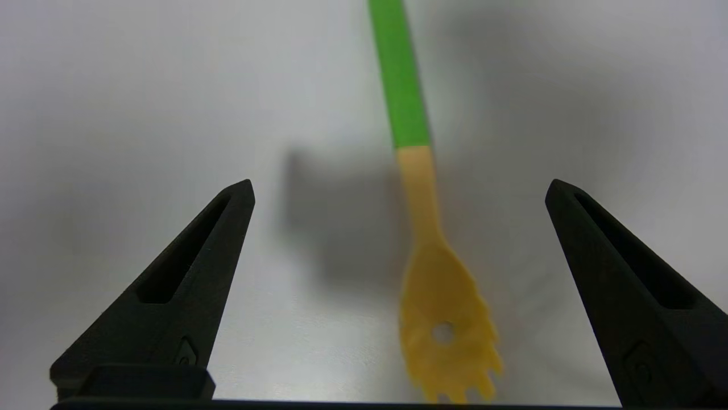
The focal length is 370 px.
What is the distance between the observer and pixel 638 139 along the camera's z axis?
0.173 metres

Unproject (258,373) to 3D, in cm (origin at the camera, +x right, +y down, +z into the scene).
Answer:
(-4.5, 6.8, 15.2)

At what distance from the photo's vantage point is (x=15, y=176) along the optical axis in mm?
159

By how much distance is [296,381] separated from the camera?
15.2 centimetres

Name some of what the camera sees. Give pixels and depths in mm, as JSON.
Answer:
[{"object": "toy pasta spoon", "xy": [421, 227], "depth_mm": 157}]

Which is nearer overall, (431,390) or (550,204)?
(550,204)

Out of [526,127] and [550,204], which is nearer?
[550,204]

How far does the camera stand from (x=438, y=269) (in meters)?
0.154

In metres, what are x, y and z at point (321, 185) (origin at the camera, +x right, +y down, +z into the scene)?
(-0.020, -0.011, 0.163)

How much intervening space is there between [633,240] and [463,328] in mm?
77

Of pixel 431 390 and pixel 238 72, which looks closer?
pixel 431 390

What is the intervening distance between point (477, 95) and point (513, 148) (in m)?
0.030

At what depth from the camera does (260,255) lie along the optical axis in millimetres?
158

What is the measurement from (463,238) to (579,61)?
10.3 centimetres

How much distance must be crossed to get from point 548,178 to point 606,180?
0.027 m

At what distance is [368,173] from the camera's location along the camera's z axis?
6.48 inches

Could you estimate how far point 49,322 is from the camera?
15.2 cm

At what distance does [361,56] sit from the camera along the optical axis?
0.172m
